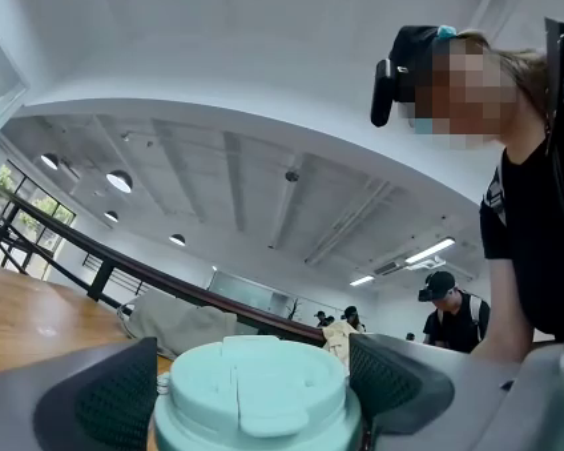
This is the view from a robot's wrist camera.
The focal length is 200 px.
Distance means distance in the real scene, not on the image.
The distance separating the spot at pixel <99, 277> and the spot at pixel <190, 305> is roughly 0.6 m.
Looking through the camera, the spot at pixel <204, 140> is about 3.5 m away.
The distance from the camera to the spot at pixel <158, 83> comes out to 1.4 m.
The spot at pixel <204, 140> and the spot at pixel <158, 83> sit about 2.2 m from each other.
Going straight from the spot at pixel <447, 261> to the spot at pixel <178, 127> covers 5.8 m.
